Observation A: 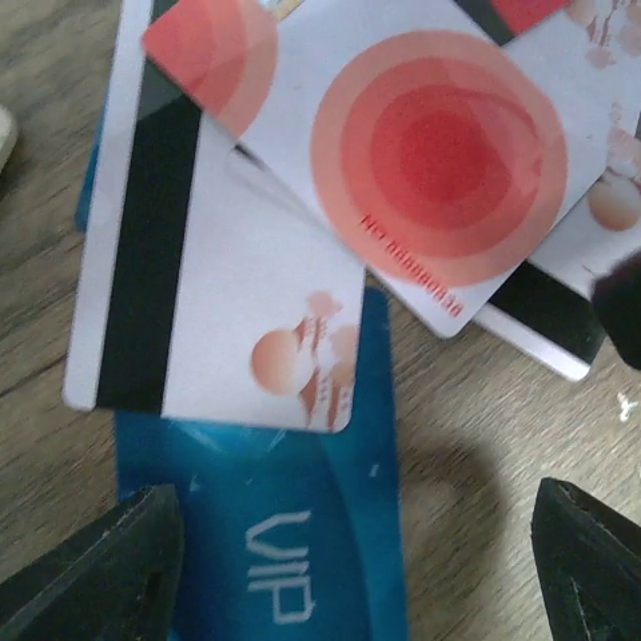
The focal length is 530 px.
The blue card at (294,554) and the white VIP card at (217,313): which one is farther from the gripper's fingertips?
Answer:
the white VIP card
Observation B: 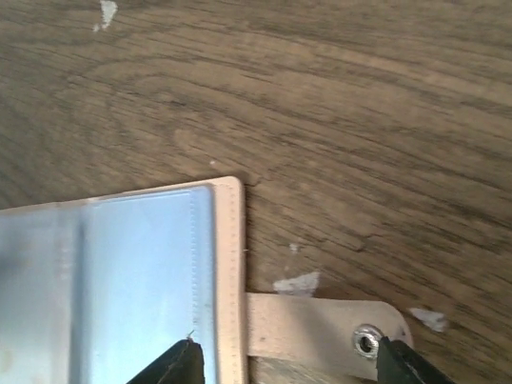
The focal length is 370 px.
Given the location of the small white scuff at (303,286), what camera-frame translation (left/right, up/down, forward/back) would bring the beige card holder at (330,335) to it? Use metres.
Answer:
left: 0.009 meters; up: 0.015 meters; forward: 0.005 meters
